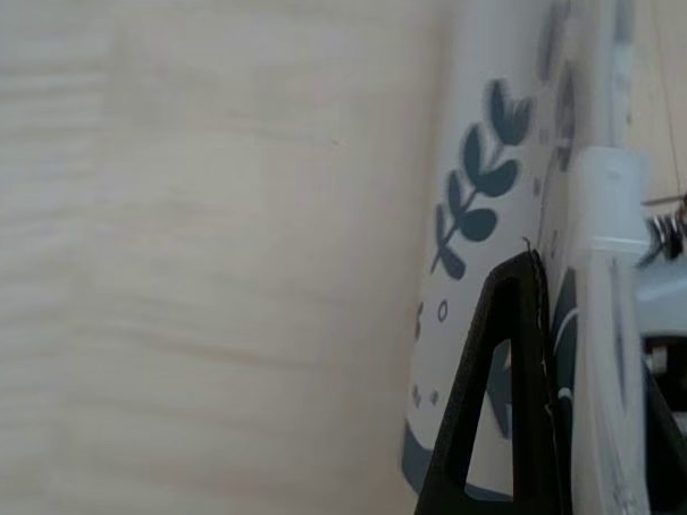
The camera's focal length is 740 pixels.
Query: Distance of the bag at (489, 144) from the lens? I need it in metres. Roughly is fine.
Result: It's 0.15 metres away.
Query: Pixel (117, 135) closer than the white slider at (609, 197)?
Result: nope
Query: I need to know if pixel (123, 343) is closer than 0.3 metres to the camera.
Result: yep
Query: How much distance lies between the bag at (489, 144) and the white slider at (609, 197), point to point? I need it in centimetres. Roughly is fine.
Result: Best guess: 7 centimetres.
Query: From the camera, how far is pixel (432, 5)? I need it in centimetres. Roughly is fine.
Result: Estimated at 24 centimetres.
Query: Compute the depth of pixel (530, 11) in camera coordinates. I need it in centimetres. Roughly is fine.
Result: Around 13 centimetres.
